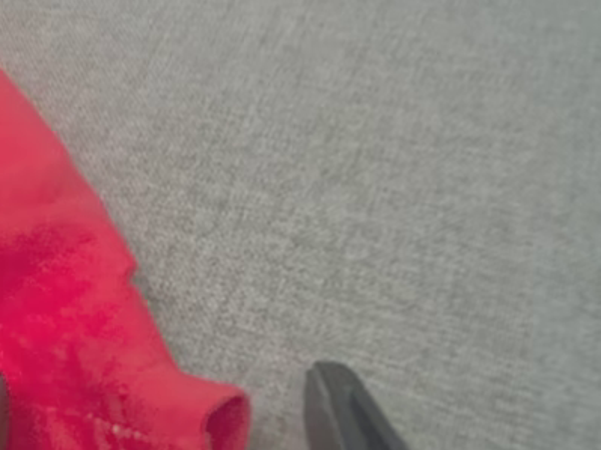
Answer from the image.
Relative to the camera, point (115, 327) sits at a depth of 107 millimeters.
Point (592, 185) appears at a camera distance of 130 millimeters.
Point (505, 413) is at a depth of 107 millimeters.
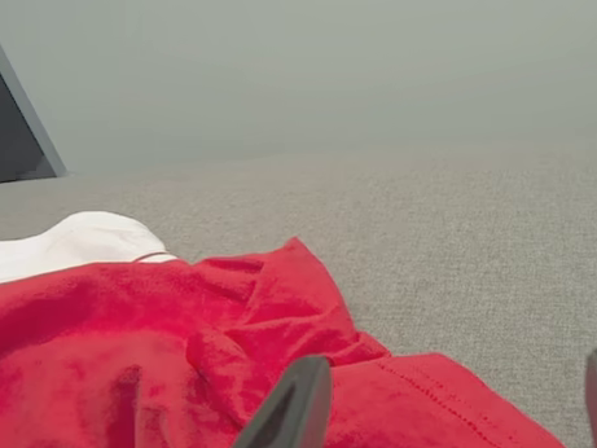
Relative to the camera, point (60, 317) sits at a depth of 326 millimeters.
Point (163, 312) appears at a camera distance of 330 millimeters.
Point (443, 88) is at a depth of 788 millimeters.
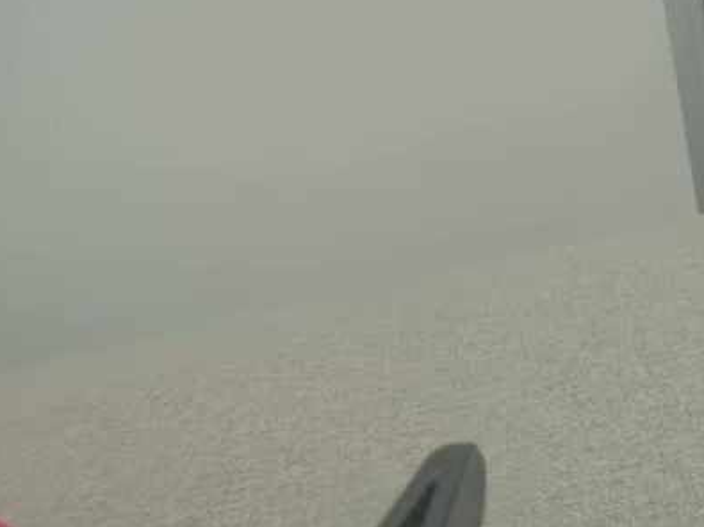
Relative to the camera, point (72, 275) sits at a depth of 889 millimeters.
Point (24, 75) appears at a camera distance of 822 millimeters.
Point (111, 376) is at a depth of 487 millimeters.
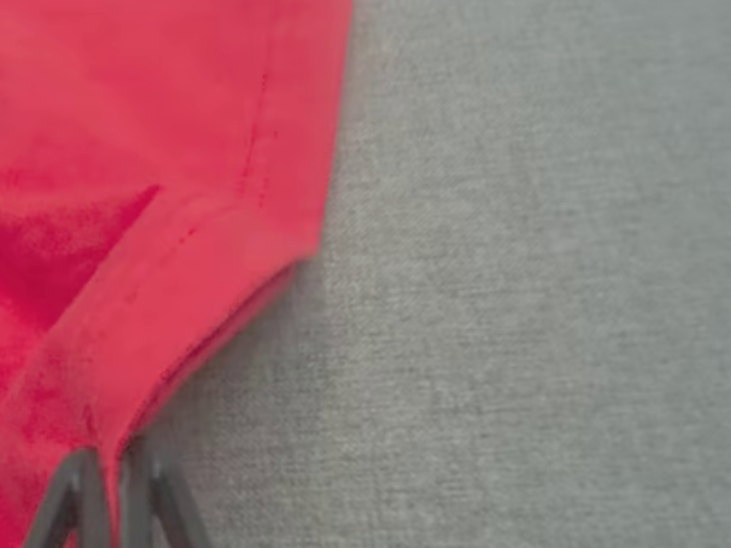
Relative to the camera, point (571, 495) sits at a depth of 143 millimeters.
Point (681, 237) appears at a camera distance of 175 millimeters.
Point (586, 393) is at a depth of 154 millimeters.
